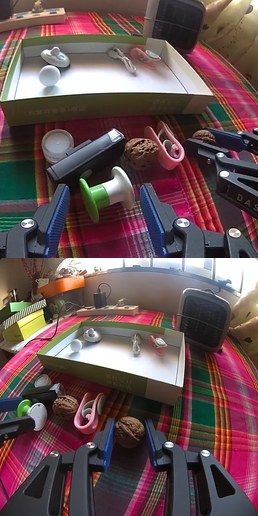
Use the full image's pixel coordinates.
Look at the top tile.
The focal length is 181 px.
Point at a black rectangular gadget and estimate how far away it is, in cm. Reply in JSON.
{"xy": [86, 157], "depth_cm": 13.0}
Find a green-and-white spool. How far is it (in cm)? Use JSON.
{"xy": [106, 195], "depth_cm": 11.7}
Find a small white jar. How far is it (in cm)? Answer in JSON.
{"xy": [57, 143], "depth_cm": 14.4}
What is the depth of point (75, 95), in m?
0.154
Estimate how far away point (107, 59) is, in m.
0.259
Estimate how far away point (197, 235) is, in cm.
6.5
